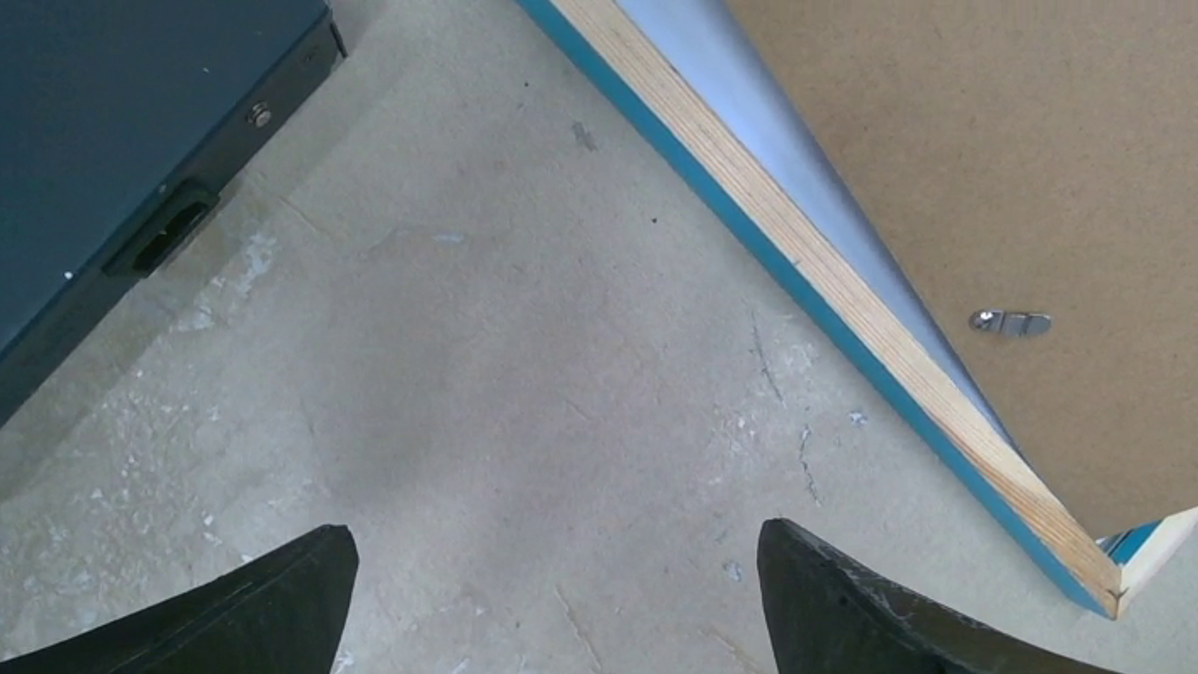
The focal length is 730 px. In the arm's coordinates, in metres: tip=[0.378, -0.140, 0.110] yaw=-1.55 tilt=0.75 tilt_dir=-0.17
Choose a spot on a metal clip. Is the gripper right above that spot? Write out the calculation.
Metal clip: pixel (1015, 323)
Spot straight below the gripper: (519, 461)
Error right in the picture: about 0.167 m
Error up in the picture: about 0.048 m
Picture right, in the arm's axes = (cos(yaw), sin(yaw)) = (cos(-1.55), sin(-1.55)) = (0.021, -1.000)
Picture up, in the arm's axes = (-sin(yaw), cos(yaw)) = (1.000, 0.021)
Move = error right * picture right + error up * picture up = 0.167 * (0.021, -1.000) + 0.048 * (1.000, 0.021) = (0.052, -0.166) m
Target = tip + move = (0.378, -0.140) + (0.052, -0.166) = (0.430, -0.306) m
Length of the move = sqrt(0.052^2 + (-0.166)^2) = 0.174 m
Lined up (within 0.02 m)? 0.174 >= 0.02, so no
